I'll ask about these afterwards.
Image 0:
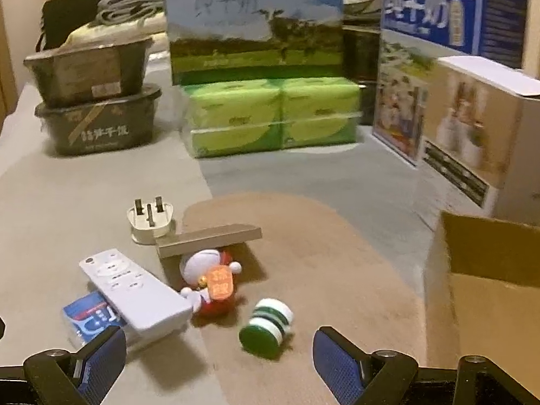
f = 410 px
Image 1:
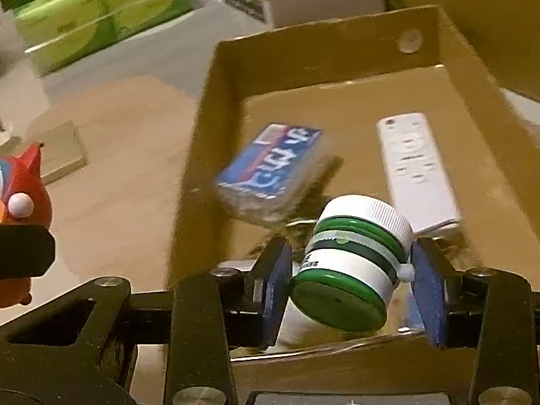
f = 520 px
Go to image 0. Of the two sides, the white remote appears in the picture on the left.
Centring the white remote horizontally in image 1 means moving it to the left.
